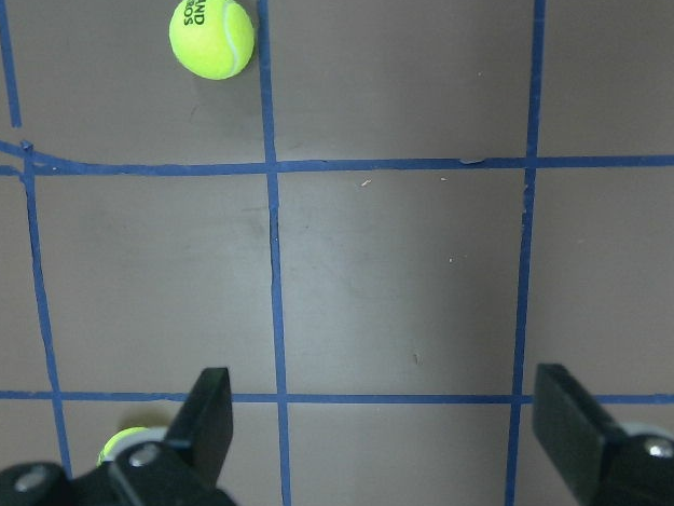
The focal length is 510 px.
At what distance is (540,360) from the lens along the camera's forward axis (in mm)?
499

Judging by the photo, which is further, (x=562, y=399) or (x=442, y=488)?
(x=442, y=488)

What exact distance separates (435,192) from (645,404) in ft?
1.005

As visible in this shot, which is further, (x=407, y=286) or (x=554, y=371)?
(x=407, y=286)

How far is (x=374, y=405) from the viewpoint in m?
0.520

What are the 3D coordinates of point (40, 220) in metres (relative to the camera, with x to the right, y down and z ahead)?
(-0.289, -0.032, 0.495)

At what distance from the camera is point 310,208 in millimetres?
478

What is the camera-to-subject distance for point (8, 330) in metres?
0.524

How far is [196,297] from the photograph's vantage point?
1.653ft

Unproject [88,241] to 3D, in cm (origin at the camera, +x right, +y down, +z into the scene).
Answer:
(-24.2, -1.2, 49.7)

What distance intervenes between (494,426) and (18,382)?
500 millimetres

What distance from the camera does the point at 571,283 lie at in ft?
1.574

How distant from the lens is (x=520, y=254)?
1.563 ft

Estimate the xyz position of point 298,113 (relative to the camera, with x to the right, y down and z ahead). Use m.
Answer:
(-0.035, -0.127, 0.459)

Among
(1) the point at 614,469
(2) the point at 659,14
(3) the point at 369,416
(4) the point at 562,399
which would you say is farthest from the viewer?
(3) the point at 369,416

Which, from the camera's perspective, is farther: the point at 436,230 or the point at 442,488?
the point at 442,488

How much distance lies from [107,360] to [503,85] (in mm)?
471

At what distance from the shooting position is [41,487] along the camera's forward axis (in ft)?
0.298

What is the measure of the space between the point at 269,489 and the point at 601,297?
398 mm

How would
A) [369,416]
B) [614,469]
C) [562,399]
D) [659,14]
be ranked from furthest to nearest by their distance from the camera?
[369,416] → [659,14] → [562,399] → [614,469]

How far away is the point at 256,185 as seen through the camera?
47.6cm

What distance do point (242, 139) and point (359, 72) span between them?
12.3 cm

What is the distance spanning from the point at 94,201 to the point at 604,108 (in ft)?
1.573
